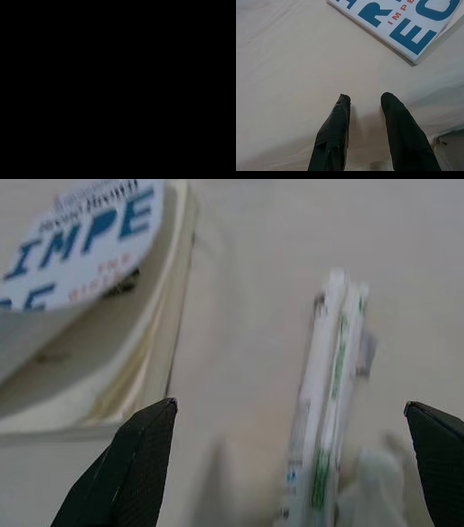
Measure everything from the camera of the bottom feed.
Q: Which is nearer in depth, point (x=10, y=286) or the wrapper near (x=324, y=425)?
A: The wrapper near (x=324, y=425) is closest.
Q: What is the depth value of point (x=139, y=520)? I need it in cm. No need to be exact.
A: I'd say 7 cm.
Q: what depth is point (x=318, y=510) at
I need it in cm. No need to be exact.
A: The camera is 13 cm from point (x=318, y=510).
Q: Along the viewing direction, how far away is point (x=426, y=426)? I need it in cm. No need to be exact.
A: I'd estimate 9 cm.
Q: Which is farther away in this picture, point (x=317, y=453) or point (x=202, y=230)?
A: Point (x=202, y=230), it's more distant.
